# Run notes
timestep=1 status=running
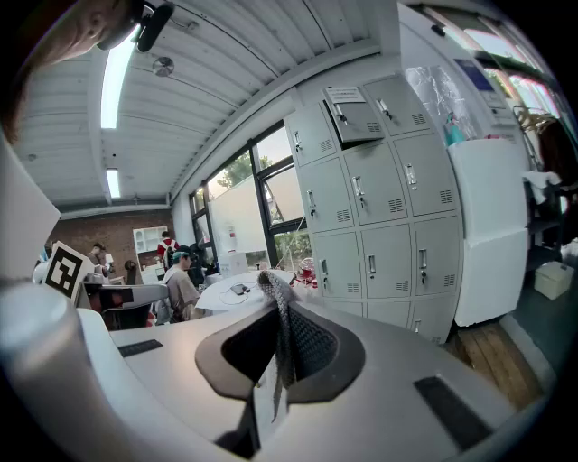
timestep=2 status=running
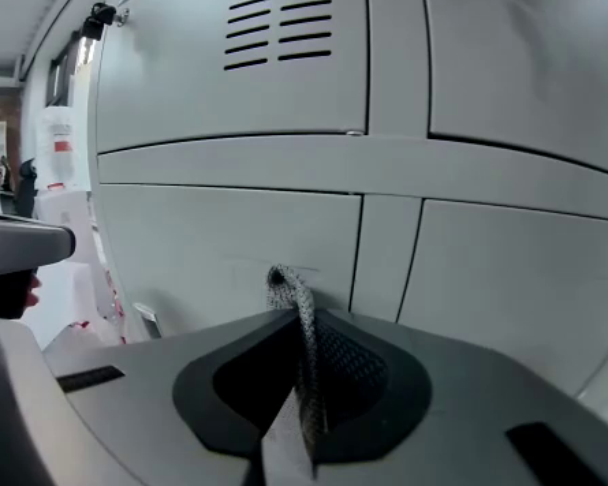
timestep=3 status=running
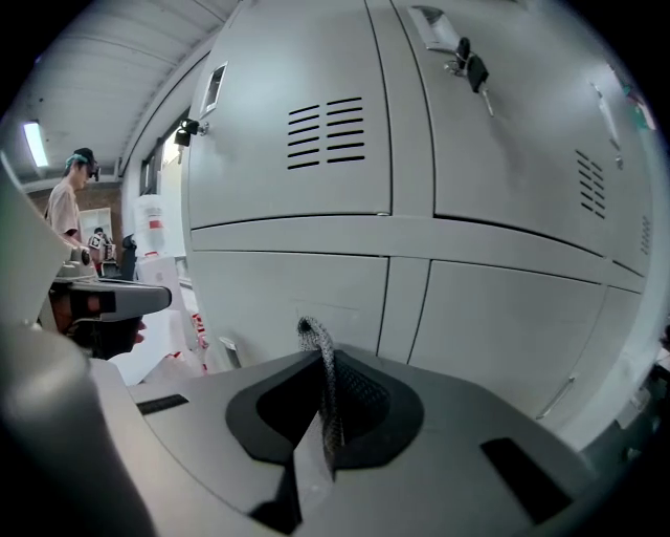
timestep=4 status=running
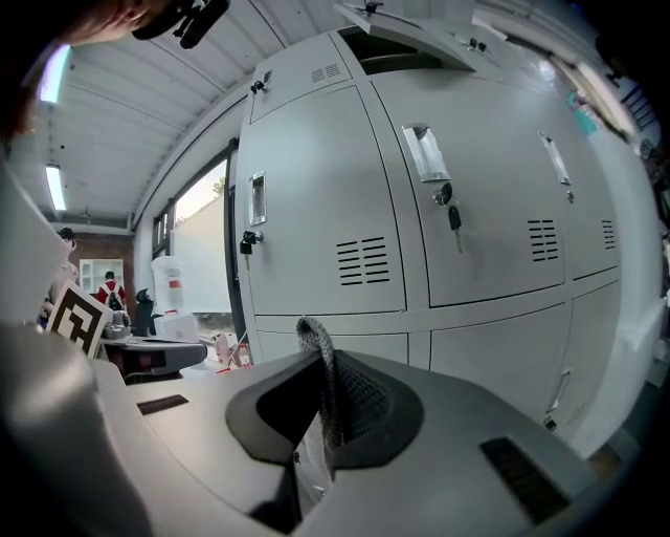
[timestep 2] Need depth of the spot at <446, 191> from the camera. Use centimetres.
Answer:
About 8.9 centimetres.
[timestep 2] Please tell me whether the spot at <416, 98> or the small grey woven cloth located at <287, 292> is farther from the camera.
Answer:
The small grey woven cloth located at <287, 292> is further.
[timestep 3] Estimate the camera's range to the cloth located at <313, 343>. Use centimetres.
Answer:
Maybe 11.3 centimetres.
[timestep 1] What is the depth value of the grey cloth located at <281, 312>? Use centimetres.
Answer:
That's 9.6 centimetres.
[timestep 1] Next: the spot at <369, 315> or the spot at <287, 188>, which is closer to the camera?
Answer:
The spot at <369, 315> is nearer the lens.
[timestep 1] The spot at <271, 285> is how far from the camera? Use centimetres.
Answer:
Roughly 11.2 centimetres.
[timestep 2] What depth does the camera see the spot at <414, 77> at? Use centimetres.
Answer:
It's about 7.1 centimetres away.
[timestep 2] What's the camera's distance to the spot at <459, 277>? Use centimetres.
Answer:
Roughly 10.3 centimetres.
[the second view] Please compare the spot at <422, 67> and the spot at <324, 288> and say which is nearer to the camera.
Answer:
The spot at <422, 67> sits closer.
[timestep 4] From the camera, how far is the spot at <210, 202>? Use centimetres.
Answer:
150.7 centimetres.
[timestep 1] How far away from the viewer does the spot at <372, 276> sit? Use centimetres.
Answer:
Depth: 70.8 centimetres.
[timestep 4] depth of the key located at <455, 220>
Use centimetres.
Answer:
14.3 centimetres, roughly.
